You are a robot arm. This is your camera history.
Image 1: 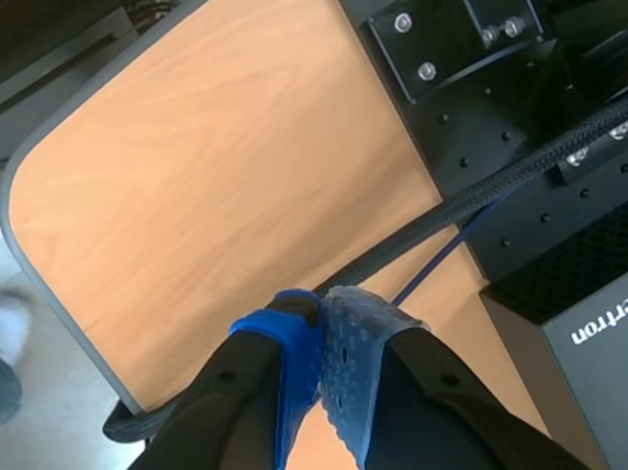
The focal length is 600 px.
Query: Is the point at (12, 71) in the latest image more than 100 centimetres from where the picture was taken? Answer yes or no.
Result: No.
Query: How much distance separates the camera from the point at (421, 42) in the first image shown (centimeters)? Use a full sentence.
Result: The camera sees the point at (421, 42) in the first image shown at a depth of 35.2 centimetres.
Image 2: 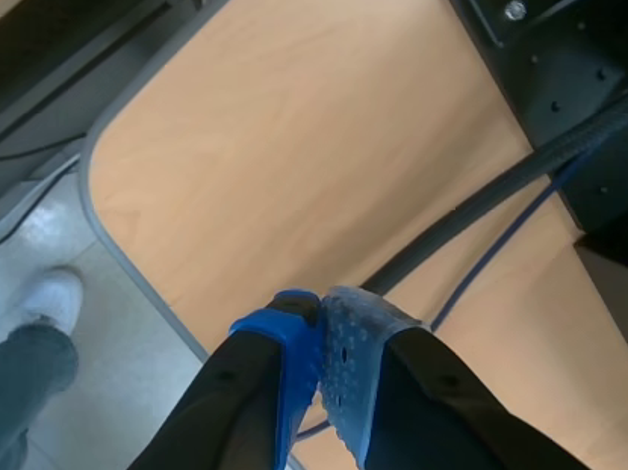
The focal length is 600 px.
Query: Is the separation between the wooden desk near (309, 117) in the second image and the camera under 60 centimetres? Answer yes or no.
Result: Yes.
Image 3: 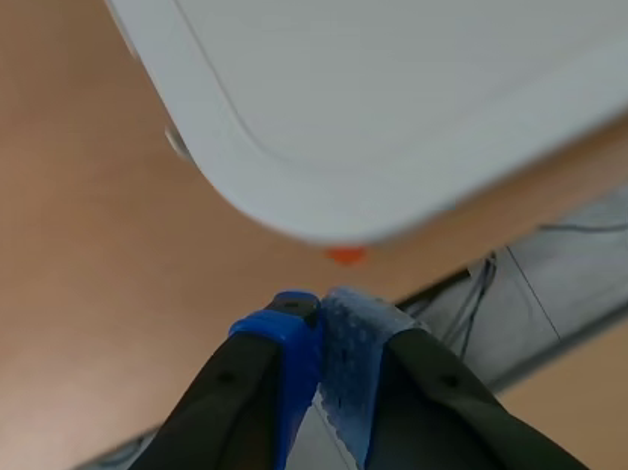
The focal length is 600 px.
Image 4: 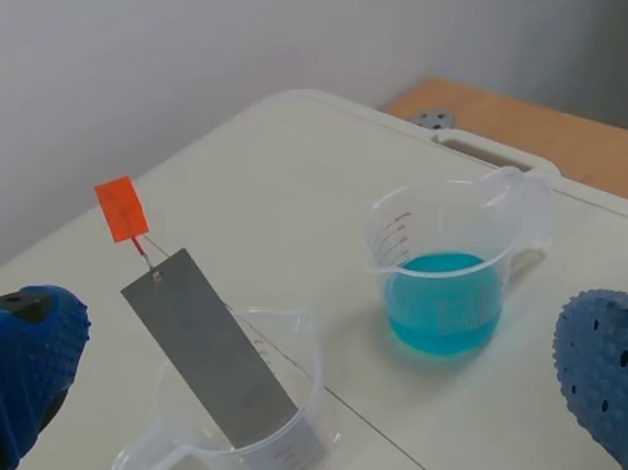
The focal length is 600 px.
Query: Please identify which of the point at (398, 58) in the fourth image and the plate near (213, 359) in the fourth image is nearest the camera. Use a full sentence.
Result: Depth-wise, of the point at (398, 58) in the fourth image and the plate near (213, 359) in the fourth image, the nearer is the plate near (213, 359) in the fourth image.
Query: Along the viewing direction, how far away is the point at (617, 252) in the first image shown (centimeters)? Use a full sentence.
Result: In camera coordinates, the point at (617, 252) in the first image shown has a depth of 35.6 centimetres.
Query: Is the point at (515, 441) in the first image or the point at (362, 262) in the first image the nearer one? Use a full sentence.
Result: When the point at (515, 441) in the first image and the point at (362, 262) in the first image are compared by distance to the camera, the closer is the point at (515, 441) in the first image.
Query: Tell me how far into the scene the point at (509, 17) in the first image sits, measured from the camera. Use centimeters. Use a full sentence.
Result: Measured from the camera, the point at (509, 17) in the first image is 32.9 centimetres away.
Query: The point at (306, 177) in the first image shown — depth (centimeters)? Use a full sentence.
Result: The camera depth at the point at (306, 177) in the first image shown is 36.8 centimetres.
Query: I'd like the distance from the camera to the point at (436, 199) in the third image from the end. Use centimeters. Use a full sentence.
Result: From where the picture was taken, the point at (436, 199) in the third image from the end is about 37.1 centimetres away.
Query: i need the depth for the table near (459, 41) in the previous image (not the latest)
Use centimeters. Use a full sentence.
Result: The camera depth at the table near (459, 41) in the previous image (not the latest) is 20.3 centimetres.
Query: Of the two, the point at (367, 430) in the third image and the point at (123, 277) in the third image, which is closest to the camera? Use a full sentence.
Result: Looking at the point at (367, 430) in the third image and the point at (123, 277) in the third image, the camera sits closer to the point at (367, 430) in the third image.
